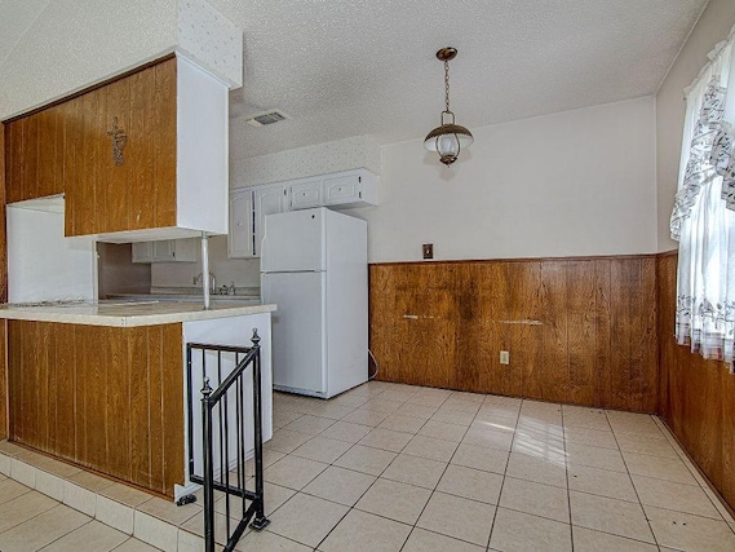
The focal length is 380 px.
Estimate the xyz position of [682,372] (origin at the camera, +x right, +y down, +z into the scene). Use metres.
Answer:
(1.95, 0.60, 2.36)

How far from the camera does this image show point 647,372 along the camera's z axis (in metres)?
2.93

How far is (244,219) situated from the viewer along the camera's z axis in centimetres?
445

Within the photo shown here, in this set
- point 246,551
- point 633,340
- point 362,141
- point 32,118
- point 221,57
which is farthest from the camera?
point 362,141

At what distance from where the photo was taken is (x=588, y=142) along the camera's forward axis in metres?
3.13

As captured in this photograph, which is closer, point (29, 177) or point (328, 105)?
point (29, 177)

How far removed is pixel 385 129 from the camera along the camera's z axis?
361 centimetres

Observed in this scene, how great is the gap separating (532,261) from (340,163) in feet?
6.77

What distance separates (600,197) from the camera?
309 cm

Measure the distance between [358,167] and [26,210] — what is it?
2580 mm

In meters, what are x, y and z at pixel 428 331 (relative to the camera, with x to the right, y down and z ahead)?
(0.59, 0.54, 3.71)

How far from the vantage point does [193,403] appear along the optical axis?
1848mm

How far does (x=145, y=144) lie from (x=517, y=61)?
7.45ft

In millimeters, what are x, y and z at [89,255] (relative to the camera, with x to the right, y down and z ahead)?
(-2096, -156, 2901)

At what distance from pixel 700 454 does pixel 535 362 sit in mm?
1291

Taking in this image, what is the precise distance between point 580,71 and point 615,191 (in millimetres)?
992

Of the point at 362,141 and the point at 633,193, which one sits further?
the point at 362,141

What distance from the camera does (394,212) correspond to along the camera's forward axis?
13.0 feet

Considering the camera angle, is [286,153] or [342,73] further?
[286,153]

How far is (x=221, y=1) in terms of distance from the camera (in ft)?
6.34

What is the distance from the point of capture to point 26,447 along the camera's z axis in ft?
7.64

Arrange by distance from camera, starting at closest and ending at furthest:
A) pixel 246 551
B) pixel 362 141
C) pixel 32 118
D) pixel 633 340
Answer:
1. pixel 246 551
2. pixel 32 118
3. pixel 633 340
4. pixel 362 141

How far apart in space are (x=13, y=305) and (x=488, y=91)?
346 centimetres
